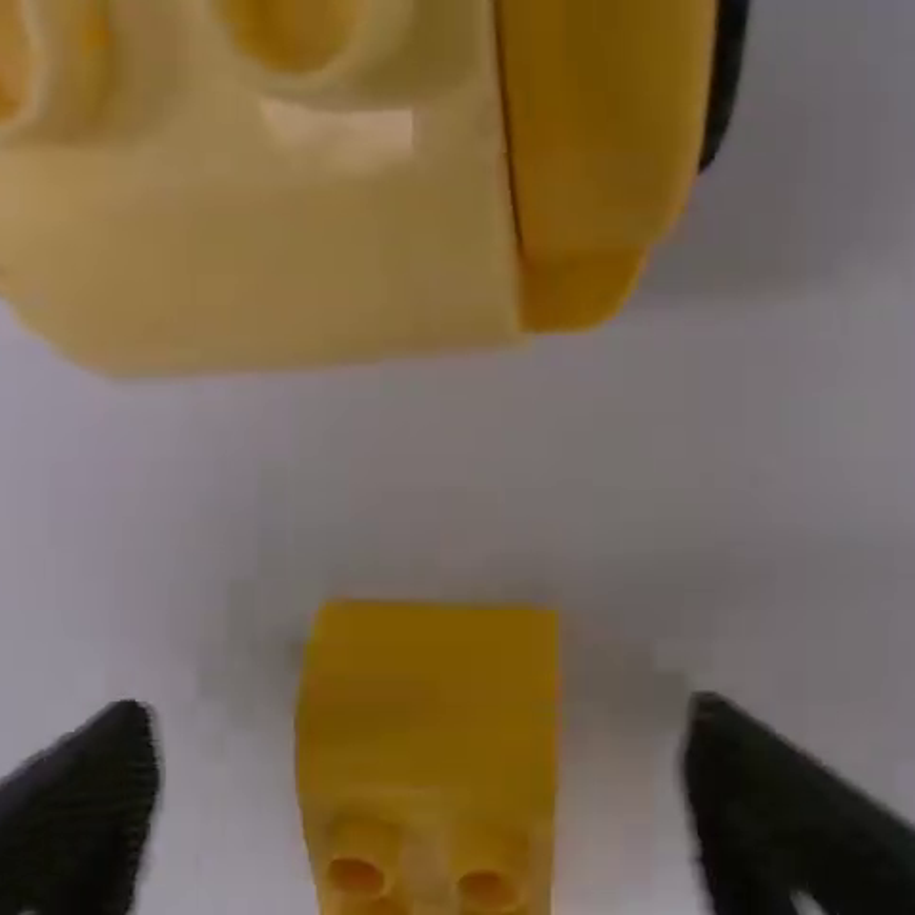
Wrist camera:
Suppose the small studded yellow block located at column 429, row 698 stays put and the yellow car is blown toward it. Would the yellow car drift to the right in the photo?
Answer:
yes
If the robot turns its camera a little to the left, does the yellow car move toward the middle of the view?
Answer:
yes
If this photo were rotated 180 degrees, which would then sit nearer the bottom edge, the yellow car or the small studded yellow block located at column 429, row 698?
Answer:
the yellow car
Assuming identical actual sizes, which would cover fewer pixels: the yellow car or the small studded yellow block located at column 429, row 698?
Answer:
the small studded yellow block
